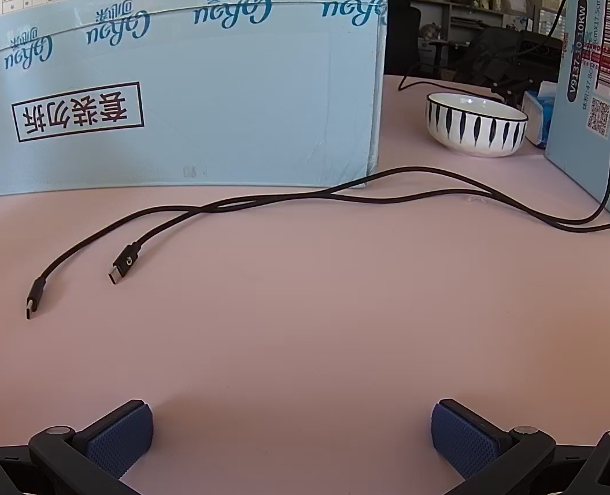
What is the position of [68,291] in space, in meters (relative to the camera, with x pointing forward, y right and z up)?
(0.212, -0.130, -0.021)

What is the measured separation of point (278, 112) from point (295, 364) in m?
0.19

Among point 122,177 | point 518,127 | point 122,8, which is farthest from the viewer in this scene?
point 518,127

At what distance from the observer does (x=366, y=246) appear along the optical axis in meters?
0.25

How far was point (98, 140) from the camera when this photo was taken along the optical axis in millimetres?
313

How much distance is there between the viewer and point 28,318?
0.19 meters

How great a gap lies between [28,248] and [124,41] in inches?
6.43

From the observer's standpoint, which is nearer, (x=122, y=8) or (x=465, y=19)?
(x=122, y=8)

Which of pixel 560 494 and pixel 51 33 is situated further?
pixel 51 33

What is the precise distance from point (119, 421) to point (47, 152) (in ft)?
0.98

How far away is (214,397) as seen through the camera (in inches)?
6.16

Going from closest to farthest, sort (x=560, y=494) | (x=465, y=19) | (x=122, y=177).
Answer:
1. (x=560, y=494)
2. (x=122, y=177)
3. (x=465, y=19)

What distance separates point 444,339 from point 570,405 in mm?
66

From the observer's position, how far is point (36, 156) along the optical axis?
320mm

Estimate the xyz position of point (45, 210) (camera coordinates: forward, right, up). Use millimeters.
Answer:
(303, -207, 36)

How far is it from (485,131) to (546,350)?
272mm

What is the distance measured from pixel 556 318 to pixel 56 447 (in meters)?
0.23

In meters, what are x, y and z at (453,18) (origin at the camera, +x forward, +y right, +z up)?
(2.993, 1.180, 1.878)

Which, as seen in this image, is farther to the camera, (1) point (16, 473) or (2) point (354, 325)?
(2) point (354, 325)

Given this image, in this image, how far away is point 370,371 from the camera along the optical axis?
0.17 m

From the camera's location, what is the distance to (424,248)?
256 millimetres

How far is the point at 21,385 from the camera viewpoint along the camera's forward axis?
15.3cm

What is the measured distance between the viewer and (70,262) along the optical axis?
23.8 cm
